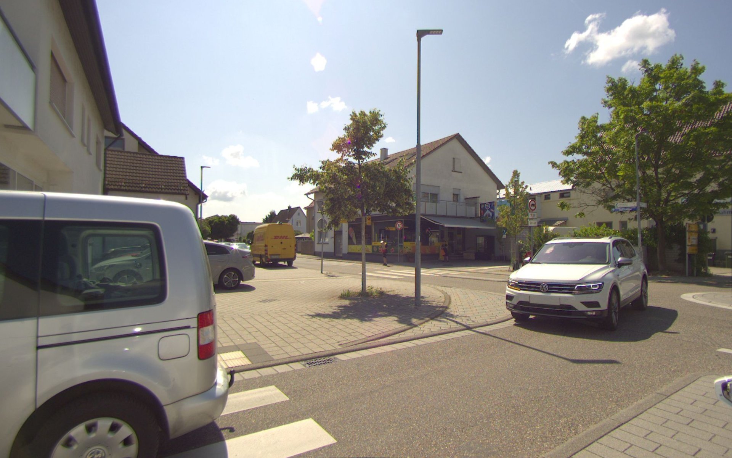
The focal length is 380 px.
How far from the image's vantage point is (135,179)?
19.7 m

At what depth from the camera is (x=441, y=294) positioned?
10.2 m

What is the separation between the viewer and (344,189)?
9328 millimetres

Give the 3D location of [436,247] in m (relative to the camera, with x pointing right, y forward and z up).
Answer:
(5.55, 30.87, -1.20)

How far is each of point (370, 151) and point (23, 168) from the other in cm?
855

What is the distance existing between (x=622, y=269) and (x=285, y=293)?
805 centimetres

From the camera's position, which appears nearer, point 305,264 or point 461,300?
point 461,300

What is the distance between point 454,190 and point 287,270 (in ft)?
61.4

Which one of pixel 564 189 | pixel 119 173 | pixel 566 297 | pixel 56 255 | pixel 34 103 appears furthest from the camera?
pixel 564 189

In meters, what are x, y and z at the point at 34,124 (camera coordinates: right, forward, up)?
(-6.63, 7.45, 2.04)

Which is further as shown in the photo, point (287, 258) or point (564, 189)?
point (564, 189)

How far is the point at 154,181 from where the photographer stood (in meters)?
20.1

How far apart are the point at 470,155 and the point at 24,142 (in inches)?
1208

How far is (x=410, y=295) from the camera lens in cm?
973

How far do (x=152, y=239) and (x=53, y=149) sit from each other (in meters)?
9.25

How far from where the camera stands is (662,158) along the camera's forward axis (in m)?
19.3

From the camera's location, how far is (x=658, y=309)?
8.27 meters

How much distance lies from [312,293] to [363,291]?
1429mm

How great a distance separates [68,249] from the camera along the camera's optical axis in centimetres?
223

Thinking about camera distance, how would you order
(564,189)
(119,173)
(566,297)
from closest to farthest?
(566,297), (119,173), (564,189)

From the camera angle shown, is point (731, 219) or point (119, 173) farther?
point (731, 219)

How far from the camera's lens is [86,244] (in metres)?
3.35

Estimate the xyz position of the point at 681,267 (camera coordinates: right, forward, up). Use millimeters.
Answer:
(15497, 18578, -1699)
